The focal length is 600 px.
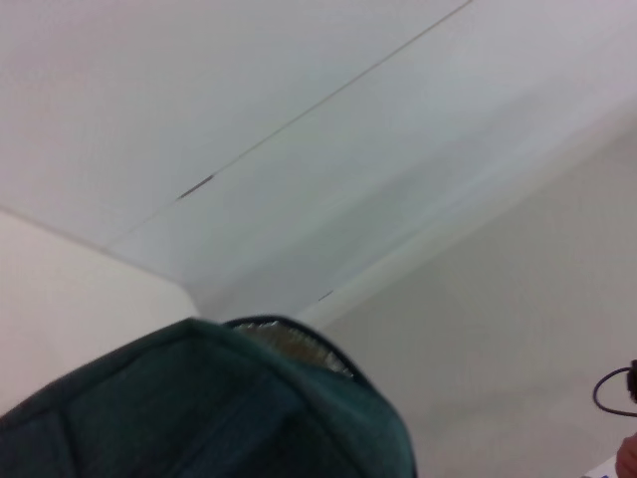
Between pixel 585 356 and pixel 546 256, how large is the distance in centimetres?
25.4

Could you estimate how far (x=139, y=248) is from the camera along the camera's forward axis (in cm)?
69.2

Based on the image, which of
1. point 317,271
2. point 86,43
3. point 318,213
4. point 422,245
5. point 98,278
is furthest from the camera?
point 422,245

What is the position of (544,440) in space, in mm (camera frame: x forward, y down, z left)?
(1460, 474, -554)

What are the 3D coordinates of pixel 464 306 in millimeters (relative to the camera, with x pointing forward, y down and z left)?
(1511, 160, -377)

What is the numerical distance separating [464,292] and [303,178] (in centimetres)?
88.5

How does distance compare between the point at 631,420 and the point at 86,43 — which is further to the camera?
the point at 631,420

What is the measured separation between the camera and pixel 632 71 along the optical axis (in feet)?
3.44

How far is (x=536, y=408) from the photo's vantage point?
1470 millimetres

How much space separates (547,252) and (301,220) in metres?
0.88

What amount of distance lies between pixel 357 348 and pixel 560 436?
521 mm

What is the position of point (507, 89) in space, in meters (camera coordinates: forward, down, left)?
(0.827, -0.207, -0.263)

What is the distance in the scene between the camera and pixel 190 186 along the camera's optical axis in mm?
630

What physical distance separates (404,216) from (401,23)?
1.841 feet

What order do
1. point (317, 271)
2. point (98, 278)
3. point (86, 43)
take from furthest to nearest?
point (317, 271) → point (98, 278) → point (86, 43)

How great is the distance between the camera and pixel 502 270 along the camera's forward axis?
151.4 centimetres

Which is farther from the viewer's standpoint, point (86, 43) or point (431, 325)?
point (431, 325)

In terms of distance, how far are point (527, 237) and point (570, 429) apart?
0.47 meters

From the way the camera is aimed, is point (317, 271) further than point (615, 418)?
No

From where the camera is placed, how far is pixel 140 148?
534 millimetres

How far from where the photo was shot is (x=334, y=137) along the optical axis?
2.290ft

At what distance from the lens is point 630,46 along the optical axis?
3.029ft

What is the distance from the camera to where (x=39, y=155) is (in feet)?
1.56
